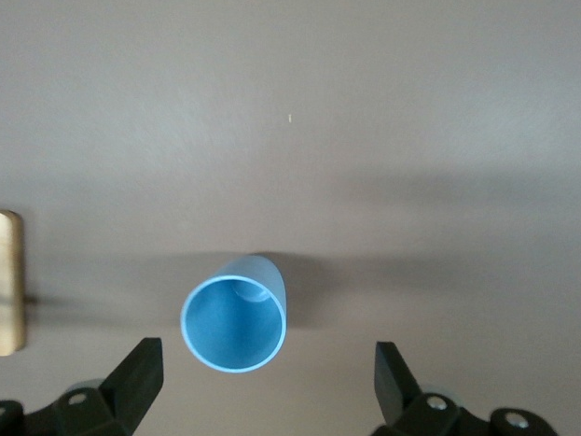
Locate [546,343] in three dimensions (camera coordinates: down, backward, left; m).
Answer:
(0.130, -0.368, -0.265)

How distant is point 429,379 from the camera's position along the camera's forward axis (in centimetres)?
38.1

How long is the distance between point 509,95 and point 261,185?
0.246m

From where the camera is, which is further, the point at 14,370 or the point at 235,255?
the point at 14,370

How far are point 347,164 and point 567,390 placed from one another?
335 mm

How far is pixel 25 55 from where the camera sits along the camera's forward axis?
13.71 inches

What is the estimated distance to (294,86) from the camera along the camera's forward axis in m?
0.340

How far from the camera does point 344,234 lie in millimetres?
361

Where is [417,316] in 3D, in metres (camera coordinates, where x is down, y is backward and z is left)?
(0.102, -0.371, -0.131)

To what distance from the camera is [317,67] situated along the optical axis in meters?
0.337

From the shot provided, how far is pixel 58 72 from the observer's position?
0.349m

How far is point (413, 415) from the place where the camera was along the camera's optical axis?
0.101m

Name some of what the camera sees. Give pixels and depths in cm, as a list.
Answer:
- cup (235, 326): 33.7 cm

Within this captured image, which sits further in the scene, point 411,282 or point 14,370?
point 14,370

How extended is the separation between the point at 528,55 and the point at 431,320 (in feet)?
0.873

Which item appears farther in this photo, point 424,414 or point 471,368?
point 471,368

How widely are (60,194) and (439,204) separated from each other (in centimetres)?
38.2

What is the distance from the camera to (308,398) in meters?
0.392
